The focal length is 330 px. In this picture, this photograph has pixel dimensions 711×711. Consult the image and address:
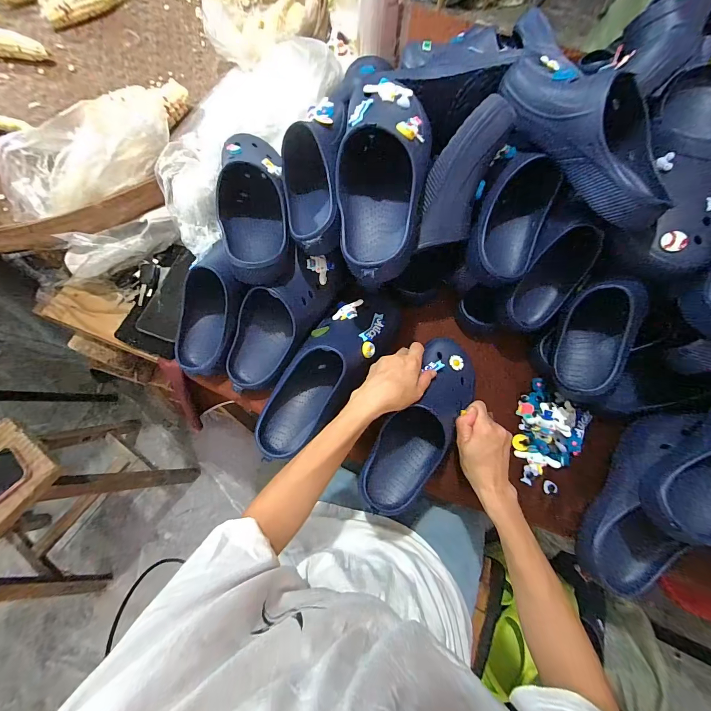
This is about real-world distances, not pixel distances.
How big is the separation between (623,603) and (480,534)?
56.2 cm

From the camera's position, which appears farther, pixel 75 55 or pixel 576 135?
pixel 75 55

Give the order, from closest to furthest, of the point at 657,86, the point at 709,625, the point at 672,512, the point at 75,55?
the point at 672,512 → the point at 657,86 → the point at 75,55 → the point at 709,625

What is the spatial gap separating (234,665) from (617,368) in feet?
1.74

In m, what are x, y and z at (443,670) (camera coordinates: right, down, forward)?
(0.090, 0.322, 0.343)

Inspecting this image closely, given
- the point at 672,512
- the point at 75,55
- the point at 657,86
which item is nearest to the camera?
the point at 672,512

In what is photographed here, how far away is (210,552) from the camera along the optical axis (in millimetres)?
320

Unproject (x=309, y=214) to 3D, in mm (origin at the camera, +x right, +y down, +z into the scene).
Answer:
(-68, -205, 481)

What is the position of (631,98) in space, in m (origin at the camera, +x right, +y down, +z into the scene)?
(0.350, -0.327, 0.424)

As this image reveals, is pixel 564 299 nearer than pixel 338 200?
No

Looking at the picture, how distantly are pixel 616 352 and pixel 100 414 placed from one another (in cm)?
153.4

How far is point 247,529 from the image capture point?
36.4 cm

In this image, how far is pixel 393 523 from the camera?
0.57 m

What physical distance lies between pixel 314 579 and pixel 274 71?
2.846 feet

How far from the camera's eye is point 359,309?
21.19 inches

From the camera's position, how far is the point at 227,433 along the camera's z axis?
43.99 inches

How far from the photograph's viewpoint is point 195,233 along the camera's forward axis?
1.684 feet

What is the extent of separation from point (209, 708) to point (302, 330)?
398 millimetres

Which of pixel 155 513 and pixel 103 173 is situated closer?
pixel 103 173

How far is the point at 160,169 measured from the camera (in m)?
0.51

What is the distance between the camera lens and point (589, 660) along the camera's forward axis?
35.6cm

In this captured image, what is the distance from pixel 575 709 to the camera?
0.32 metres

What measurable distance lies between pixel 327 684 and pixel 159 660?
115 mm
